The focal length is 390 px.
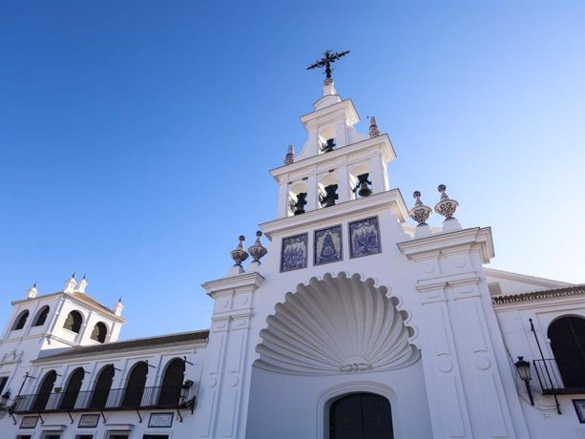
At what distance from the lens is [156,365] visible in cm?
1419

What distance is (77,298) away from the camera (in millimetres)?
22074

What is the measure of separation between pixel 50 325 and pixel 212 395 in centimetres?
1421

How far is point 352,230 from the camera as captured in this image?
39.0 ft

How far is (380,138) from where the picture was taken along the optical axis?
13268 mm

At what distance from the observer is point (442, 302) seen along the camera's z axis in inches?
362

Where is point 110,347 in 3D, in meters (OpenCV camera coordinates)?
(-8.14, 5.73, 17.10)

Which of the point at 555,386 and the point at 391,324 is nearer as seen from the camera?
the point at 555,386

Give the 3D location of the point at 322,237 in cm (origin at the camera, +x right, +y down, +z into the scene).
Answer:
(94, 56, 1227)

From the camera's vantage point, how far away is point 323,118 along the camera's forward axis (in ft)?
51.4

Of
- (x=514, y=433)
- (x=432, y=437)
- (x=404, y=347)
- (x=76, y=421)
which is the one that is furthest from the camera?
(x=76, y=421)

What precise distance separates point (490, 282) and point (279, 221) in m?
6.79

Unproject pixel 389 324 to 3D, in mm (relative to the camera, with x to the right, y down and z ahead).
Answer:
(2735, 2934, 10912)

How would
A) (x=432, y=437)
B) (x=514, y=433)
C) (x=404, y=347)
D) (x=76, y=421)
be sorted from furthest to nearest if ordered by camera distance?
(x=76, y=421) > (x=404, y=347) > (x=432, y=437) > (x=514, y=433)

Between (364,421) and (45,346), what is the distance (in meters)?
16.9

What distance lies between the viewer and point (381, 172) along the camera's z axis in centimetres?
1271

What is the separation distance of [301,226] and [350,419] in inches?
231

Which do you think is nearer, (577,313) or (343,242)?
(577,313)

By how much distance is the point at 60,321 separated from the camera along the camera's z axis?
2071cm

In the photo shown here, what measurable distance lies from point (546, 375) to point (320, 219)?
698cm

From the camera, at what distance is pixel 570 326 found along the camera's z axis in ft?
28.0

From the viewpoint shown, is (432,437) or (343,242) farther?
(343,242)

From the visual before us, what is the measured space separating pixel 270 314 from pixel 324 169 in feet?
18.5
